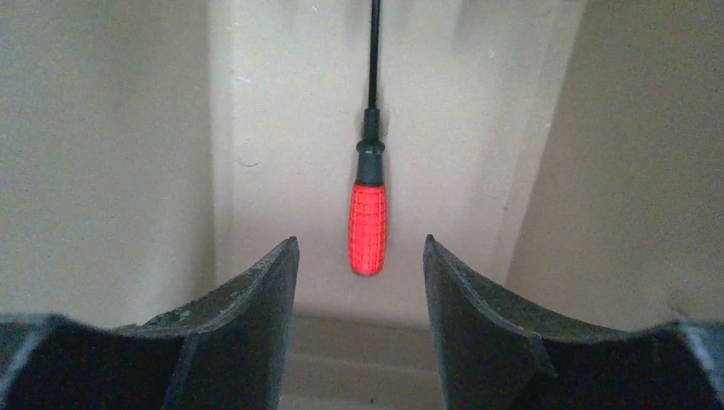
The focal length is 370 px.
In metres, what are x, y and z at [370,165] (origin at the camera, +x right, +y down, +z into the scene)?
(0.003, -0.023, 0.210)

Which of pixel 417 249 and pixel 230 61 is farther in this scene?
pixel 417 249

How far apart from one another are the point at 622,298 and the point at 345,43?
0.17 metres

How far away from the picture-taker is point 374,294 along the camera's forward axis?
0.25m

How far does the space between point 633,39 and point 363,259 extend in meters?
0.17

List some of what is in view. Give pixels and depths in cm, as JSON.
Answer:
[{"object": "screwdriver", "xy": [368, 226], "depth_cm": 21.6}]

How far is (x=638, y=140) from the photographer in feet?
0.47

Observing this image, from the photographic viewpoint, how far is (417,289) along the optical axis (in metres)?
0.25

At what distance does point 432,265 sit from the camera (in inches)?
5.03

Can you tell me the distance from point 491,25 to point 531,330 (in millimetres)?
177

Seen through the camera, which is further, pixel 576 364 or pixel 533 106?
pixel 533 106

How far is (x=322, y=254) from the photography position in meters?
0.24

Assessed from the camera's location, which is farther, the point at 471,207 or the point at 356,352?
the point at 356,352

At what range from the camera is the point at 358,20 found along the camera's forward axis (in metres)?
0.19

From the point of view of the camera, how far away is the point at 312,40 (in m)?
0.20

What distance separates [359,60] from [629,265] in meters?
0.16

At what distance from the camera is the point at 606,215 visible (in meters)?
0.15

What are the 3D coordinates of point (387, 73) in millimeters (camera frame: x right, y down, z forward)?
(12, -72, 203)
